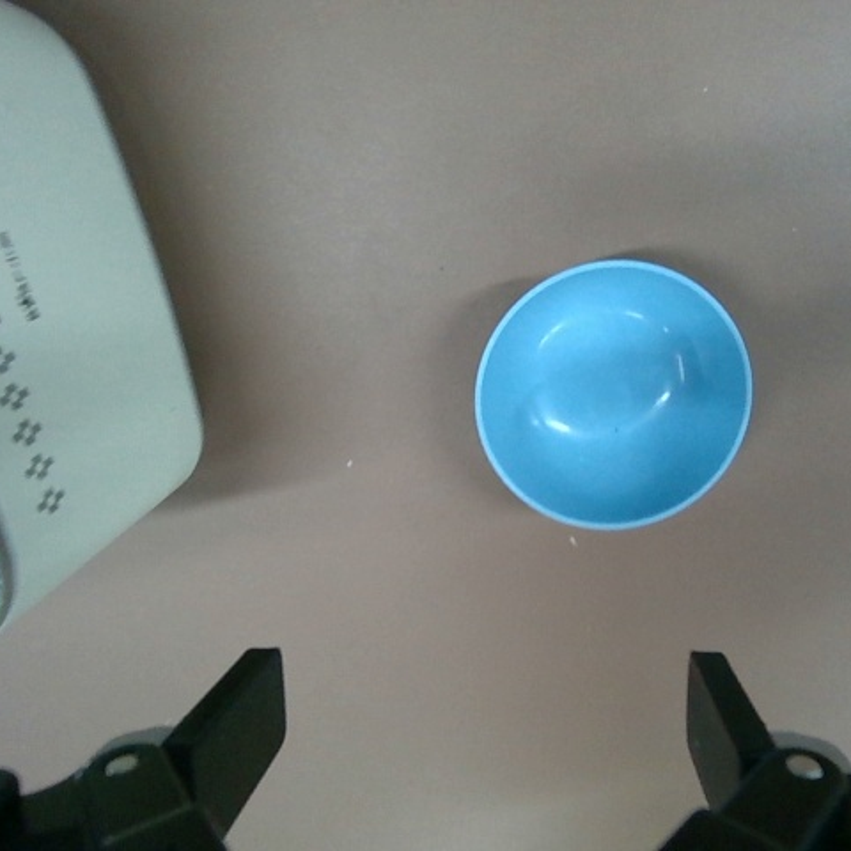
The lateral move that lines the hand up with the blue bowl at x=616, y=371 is 6 centimeters right.
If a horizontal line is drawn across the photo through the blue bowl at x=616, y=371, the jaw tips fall below it.
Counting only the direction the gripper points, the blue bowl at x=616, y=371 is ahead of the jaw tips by 21 centimeters.
